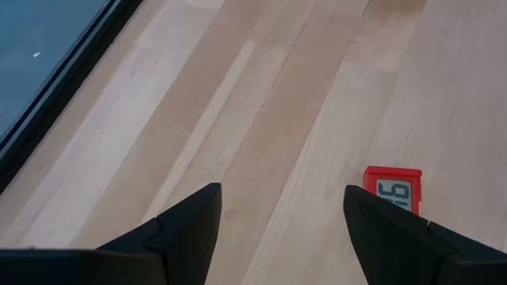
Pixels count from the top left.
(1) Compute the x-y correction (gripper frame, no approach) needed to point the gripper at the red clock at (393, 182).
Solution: 8.3 cm to the right and 3.2 cm down.
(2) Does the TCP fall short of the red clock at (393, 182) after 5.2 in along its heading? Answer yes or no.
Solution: No.
